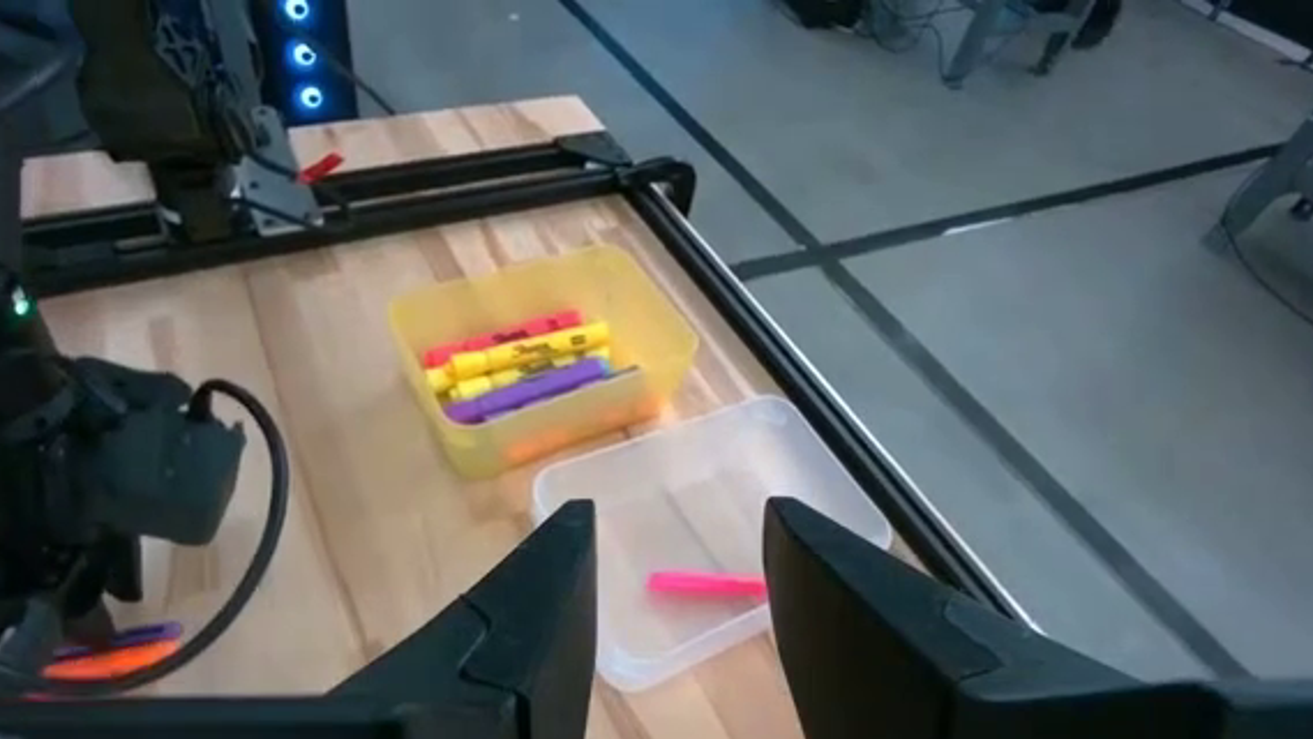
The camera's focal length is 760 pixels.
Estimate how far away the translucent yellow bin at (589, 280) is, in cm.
53.9
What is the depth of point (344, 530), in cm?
46.1
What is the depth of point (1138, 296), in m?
2.32
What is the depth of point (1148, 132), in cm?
314.0
